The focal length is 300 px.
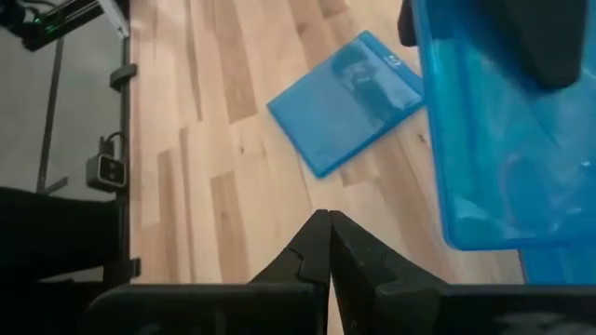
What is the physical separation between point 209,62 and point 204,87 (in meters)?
0.050

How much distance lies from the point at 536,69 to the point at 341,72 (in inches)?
12.71

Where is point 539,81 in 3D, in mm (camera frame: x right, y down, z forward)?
(89, -33, 111)

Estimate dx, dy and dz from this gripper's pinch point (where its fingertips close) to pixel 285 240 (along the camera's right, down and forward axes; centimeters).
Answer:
(-2.7, 6.5, 25.4)

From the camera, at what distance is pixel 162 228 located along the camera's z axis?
424 mm

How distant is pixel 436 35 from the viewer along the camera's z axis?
12.1 cm

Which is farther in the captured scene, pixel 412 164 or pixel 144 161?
pixel 144 161

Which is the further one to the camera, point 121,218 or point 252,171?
point 121,218

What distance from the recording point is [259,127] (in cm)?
42.9

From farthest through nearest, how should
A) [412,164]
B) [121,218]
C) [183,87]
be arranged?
[183,87] > [121,218] > [412,164]

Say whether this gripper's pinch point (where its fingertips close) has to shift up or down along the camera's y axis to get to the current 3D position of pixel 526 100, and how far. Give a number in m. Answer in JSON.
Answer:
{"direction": "up", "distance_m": 0.045}

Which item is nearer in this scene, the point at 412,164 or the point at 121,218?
the point at 412,164

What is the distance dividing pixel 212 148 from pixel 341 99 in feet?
0.644

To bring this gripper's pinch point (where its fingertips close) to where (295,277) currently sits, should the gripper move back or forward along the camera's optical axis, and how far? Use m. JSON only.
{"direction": "back", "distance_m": 0.049}

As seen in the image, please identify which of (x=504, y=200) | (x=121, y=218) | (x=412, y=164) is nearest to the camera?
(x=504, y=200)

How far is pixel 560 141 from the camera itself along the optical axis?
10.8 centimetres

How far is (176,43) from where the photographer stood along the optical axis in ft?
1.798

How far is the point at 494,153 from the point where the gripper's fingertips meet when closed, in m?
0.066

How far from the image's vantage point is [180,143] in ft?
1.525

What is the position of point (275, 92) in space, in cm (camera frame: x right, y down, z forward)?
(-3.5, -11.3, 44.1)

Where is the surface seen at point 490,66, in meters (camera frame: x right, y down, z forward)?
(0.073, -0.040, 0.116)

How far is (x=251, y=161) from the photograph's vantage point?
414 millimetres

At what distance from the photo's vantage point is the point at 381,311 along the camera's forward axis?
57mm

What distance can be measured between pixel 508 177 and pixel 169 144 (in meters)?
0.460

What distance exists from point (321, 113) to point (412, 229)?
7.29 inches

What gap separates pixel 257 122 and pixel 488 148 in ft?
1.152

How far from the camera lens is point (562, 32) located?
0.107 metres
